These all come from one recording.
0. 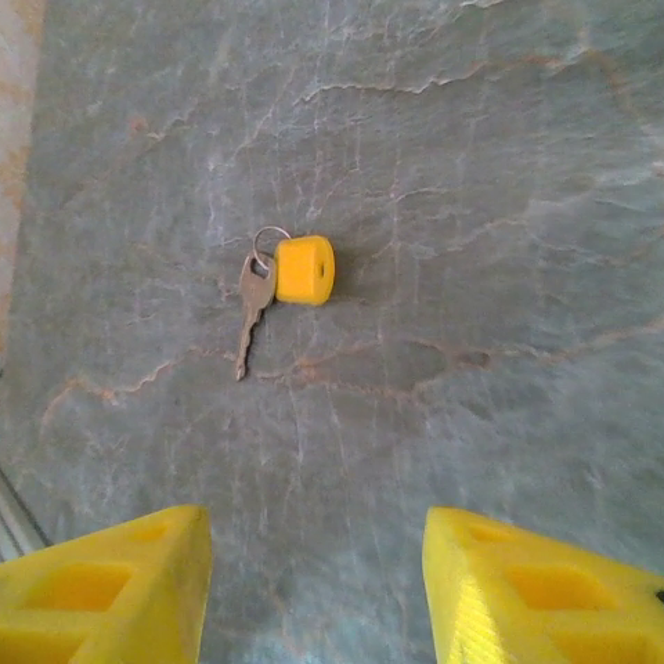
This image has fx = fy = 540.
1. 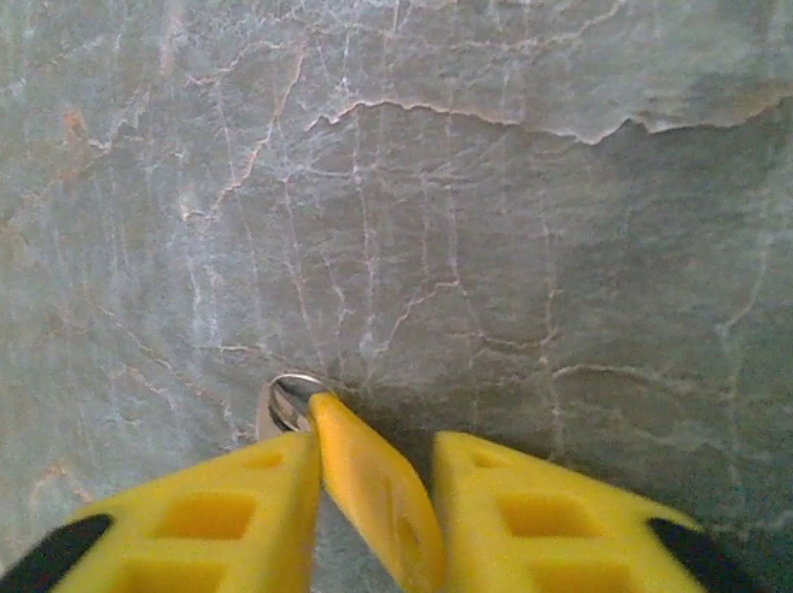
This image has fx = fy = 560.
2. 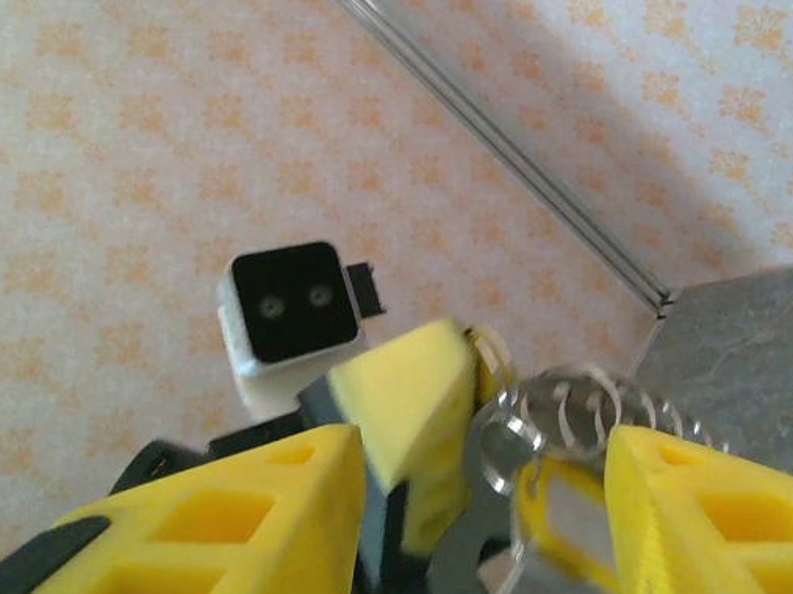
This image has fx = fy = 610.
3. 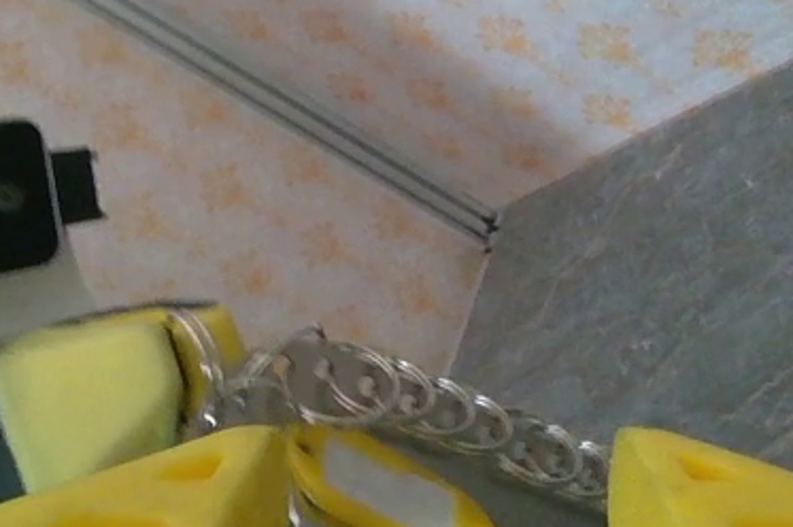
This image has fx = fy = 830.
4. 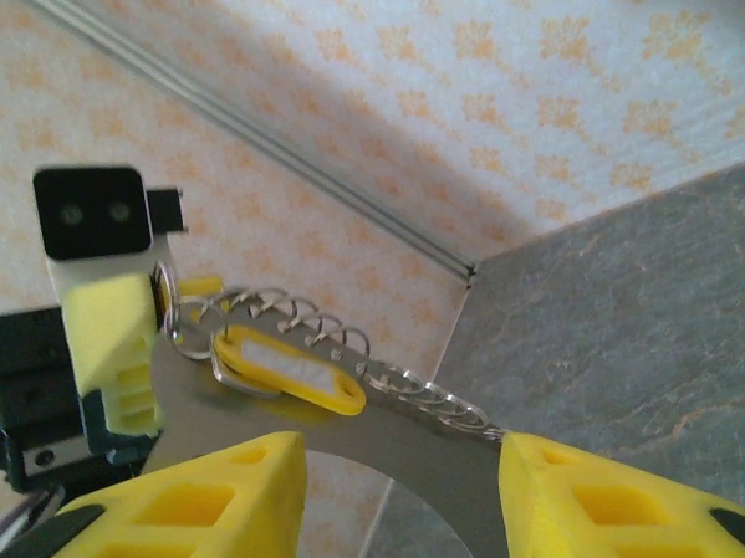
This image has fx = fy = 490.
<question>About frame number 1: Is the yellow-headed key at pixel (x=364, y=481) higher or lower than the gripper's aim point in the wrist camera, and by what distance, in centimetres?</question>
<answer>0.4 cm down</answer>
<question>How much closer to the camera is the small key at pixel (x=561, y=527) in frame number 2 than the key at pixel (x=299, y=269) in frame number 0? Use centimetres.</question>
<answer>3.5 cm</answer>
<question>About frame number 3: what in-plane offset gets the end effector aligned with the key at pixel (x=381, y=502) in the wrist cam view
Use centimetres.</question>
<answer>1.3 cm left, 6.0 cm down</answer>
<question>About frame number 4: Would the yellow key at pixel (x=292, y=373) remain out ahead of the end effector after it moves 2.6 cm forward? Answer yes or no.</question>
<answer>yes</answer>
